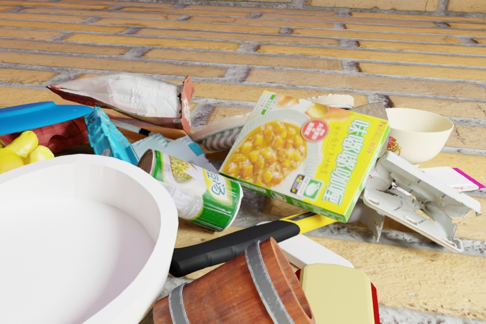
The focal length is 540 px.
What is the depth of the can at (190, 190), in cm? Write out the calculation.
Opposite edges: (138, 165), (240, 204)
Physical size ~ 12.9 cm
Size in pixels = sqrt((240 - 138)**2 + (204 - 165)**2) = 109 px
Depth = focal length * physical size / size in pixels = 540 * 12.9 / 109 = 63.9 cm
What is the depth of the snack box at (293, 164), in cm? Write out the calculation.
Opposite edges: (241, 128), (369, 175)
Physical size ~ 16.5 cm
Size in pixels = sqrt((369 - 241)**2 + (175 - 128)**2) = 136 px
Depth = focal length * physical size / size in pixels = 540 * 16.5 / 136 = 65.5 cm
